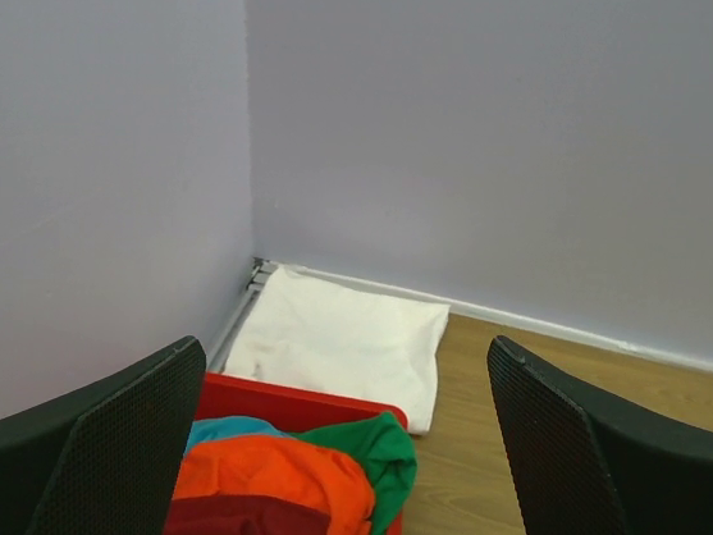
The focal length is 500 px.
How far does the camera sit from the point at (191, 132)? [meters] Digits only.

0.555

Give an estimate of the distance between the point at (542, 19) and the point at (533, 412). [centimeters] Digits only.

56.7

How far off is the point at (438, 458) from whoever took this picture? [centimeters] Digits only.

58.4

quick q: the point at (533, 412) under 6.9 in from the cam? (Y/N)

Y

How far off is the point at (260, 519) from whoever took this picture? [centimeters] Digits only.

41.0

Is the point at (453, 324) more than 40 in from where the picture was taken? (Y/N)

N

